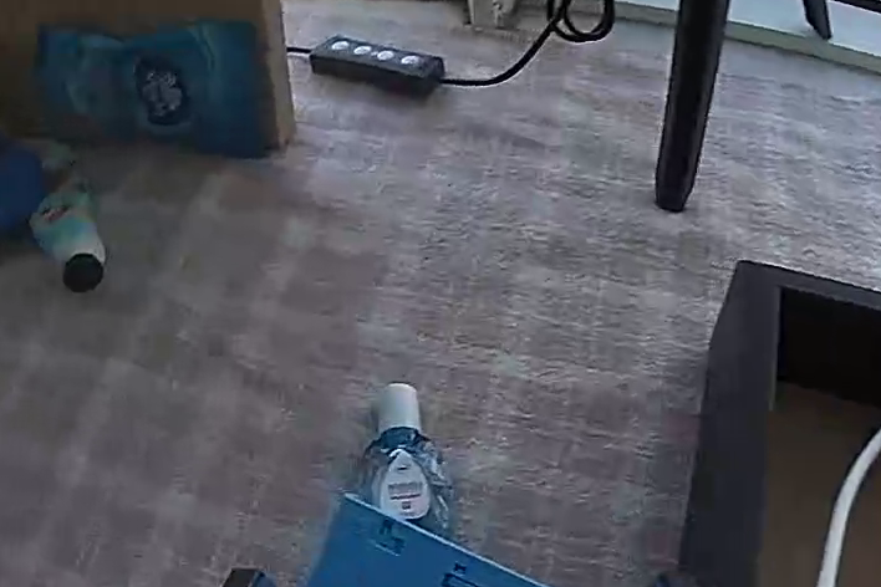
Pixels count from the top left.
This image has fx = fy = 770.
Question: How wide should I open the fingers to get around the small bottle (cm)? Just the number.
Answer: 2.5

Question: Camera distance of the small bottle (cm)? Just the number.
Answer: 22.7

